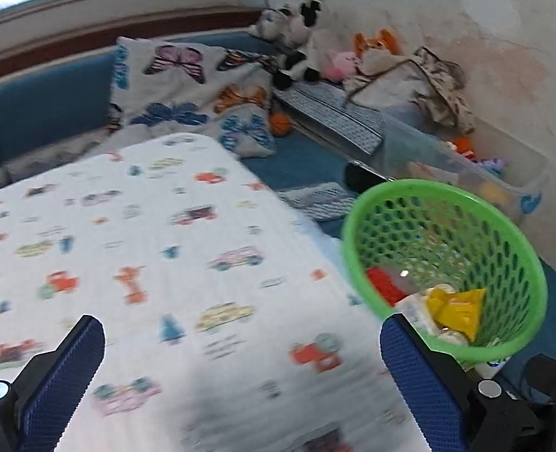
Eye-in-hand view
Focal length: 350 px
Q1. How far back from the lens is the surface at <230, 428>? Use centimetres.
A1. Roughly 21.3 centimetres from the viewpoint.

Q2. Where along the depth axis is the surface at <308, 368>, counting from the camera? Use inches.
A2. It's 10.0 inches away.

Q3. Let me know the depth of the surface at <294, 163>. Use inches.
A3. Close to 43.8 inches.

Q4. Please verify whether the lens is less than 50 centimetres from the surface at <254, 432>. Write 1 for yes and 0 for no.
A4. 1

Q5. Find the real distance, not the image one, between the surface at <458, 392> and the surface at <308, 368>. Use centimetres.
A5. Around 19.8 centimetres, point to point.

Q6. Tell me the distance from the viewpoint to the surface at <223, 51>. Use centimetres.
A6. Close to 114.9 centimetres.

